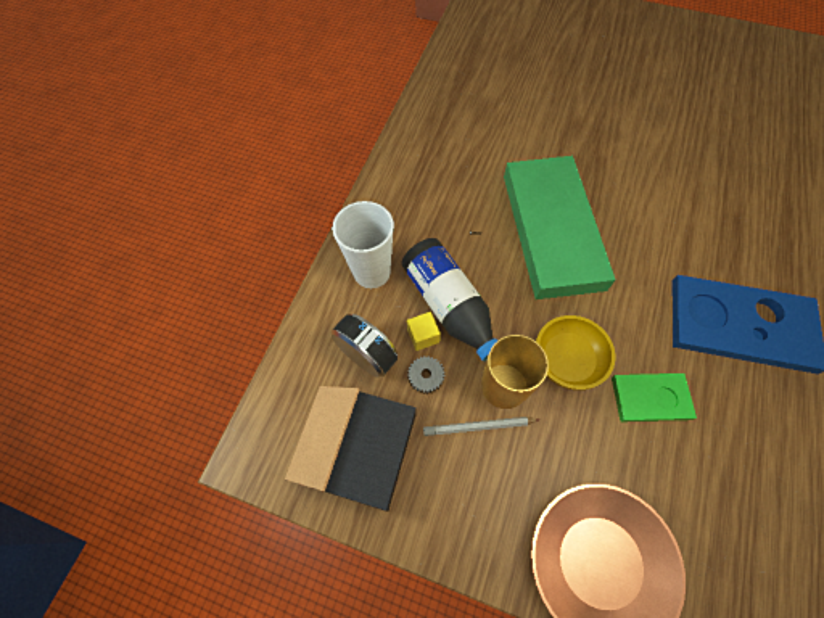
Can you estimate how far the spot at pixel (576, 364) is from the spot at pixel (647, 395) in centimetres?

8.9

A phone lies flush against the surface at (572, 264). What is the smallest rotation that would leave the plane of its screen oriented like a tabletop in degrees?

0

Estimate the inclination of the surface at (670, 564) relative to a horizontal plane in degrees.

33

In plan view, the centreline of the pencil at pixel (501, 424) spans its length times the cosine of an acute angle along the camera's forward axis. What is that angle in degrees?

87

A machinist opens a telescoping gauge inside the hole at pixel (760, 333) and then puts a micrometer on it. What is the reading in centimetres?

1.8

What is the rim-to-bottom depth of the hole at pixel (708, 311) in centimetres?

0.6

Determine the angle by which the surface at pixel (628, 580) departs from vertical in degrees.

90

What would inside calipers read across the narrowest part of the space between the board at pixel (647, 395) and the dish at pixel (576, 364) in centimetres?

0.8

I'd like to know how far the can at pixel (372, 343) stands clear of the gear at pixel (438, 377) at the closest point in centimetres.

1.9

